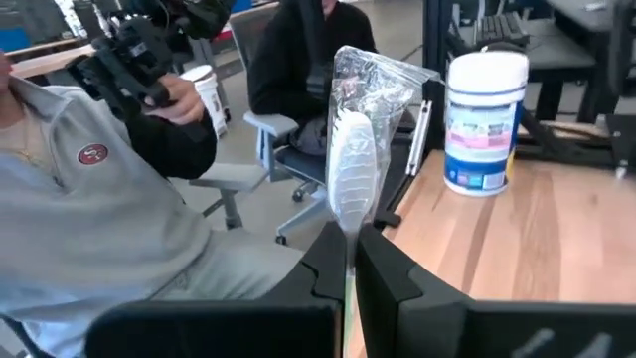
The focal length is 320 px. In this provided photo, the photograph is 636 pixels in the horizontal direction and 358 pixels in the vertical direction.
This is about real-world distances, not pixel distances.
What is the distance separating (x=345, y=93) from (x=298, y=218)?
5.597ft

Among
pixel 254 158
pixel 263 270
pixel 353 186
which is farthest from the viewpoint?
pixel 254 158

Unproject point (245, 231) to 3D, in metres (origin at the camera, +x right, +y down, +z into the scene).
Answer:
(-0.201, 0.141, 0.895)

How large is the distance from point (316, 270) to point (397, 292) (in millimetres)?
18

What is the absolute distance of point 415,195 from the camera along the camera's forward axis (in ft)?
1.89

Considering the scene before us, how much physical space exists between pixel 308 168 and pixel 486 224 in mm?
967

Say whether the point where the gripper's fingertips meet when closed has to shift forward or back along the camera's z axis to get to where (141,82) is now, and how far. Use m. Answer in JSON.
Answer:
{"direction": "forward", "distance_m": 0.312}

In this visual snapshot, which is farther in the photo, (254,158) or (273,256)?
(254,158)

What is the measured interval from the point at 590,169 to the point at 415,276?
669 mm

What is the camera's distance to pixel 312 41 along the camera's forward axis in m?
0.70

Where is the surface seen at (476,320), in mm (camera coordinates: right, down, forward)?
(17, 15, 35)

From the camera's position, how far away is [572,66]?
32.98 inches

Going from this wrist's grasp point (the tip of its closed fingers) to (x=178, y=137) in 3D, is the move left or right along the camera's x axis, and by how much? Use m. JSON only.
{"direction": "left", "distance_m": 0.309}

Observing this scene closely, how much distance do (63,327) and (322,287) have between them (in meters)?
0.80

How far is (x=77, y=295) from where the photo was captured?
23.62 inches

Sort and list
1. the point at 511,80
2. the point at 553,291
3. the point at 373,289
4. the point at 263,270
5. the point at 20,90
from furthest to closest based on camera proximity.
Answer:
the point at 263,270 → the point at 20,90 → the point at 511,80 → the point at 553,291 → the point at 373,289

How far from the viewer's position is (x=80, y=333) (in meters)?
0.64

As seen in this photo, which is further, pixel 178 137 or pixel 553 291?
pixel 178 137

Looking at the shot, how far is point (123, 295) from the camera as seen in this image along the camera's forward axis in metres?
0.64

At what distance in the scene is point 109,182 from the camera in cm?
65.9

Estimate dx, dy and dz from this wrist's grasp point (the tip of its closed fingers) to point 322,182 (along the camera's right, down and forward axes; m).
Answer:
(0.006, -0.010, 1.209)

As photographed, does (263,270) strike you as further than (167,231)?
Yes

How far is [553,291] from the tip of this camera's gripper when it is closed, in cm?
39.7

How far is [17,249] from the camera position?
56.2 centimetres

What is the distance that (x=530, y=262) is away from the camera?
16.54 inches

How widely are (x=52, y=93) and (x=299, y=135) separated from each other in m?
0.94

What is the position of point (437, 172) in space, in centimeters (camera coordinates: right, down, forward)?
(23.1, -1.5, 62.4)
